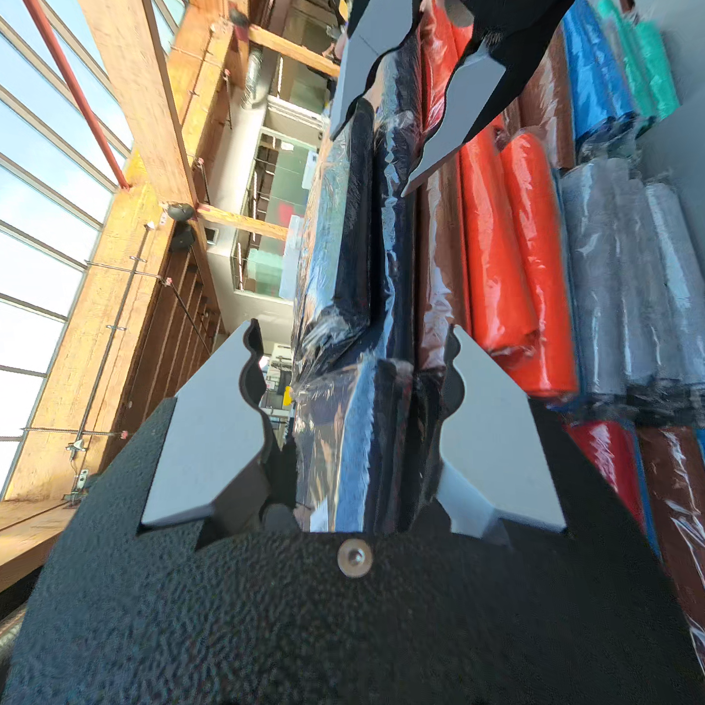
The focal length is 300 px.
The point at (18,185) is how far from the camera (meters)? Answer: The camera is 3.86 meters from the point at (18,185).
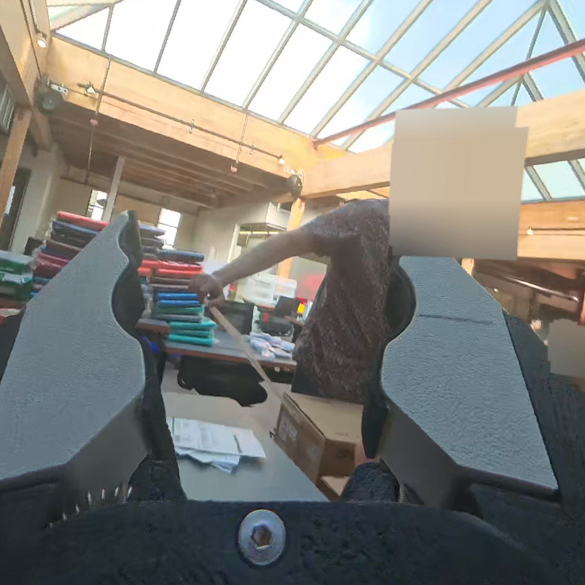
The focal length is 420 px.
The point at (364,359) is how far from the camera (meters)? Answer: The camera is 1.45 meters from the point at (364,359).
